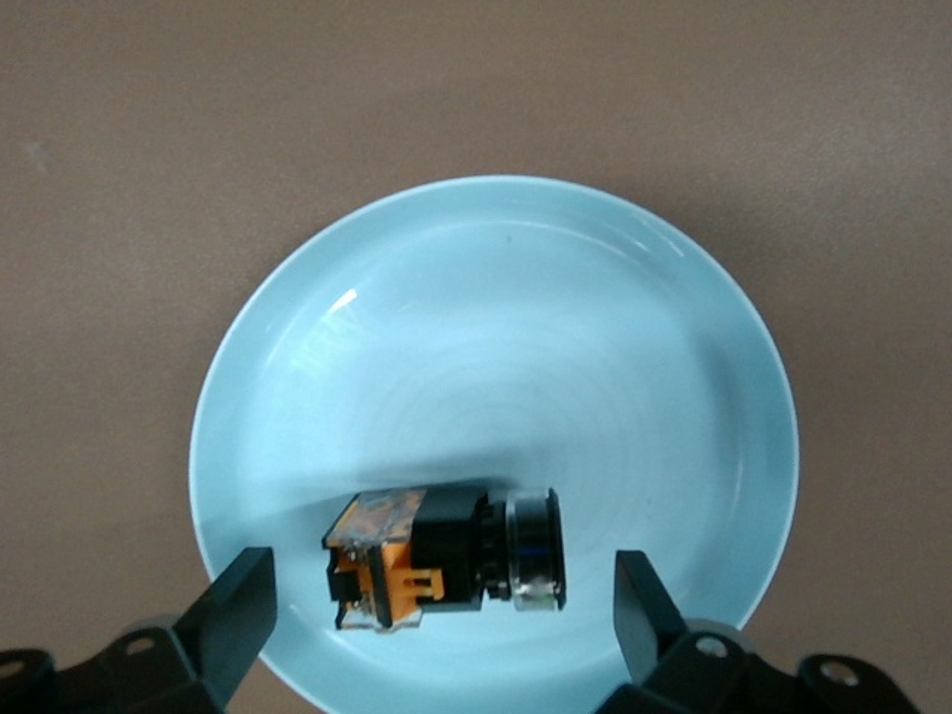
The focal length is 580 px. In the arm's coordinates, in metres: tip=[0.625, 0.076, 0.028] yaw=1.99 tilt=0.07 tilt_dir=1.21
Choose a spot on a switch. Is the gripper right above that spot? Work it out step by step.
Switch: at (442, 597)
Spot straight below the gripper: (444, 581)
Offset right in the image ≈ 0.000 m
Offset up in the image ≈ -0.001 m
Image right, in the arm's axes = (cos(yaw), sin(yaw)) = (cos(1.99), sin(1.99)) = (-0.407, 0.913)
Image up, in the arm's axes = (-sin(yaw), cos(yaw)) = (-0.913, -0.407)
Move = offset right · image right + offset up · image up = 0.000 · (-0.407, 0.913) + (-0.001) · (-0.913, -0.407) = (0.001, 0.000) m
New position = tip + move = (0.625, 0.076) + (0.001, 0.000) = (0.626, 0.076) m
Distance to move = √(0.001² + 0.000²) = 0.001 m
Lined up (within 0.02 m)? 0.001 < 0.02, so yes
